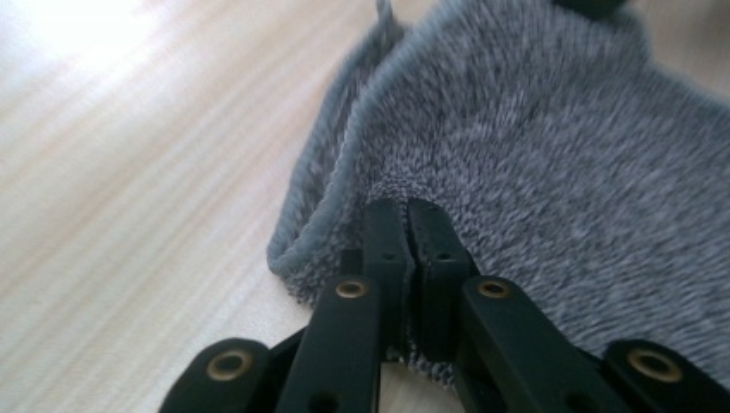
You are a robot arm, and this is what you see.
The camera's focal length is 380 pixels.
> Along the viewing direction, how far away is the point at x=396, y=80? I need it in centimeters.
about 11.3 centimeters
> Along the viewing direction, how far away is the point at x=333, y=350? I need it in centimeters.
about 5.6 centimeters
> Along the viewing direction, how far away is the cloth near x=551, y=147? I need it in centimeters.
about 12.3 centimeters
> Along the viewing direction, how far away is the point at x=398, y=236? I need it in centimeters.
about 8.4 centimeters
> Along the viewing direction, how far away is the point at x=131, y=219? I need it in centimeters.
about 11.7 centimeters
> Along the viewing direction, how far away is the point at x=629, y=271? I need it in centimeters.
about 10.1 centimeters
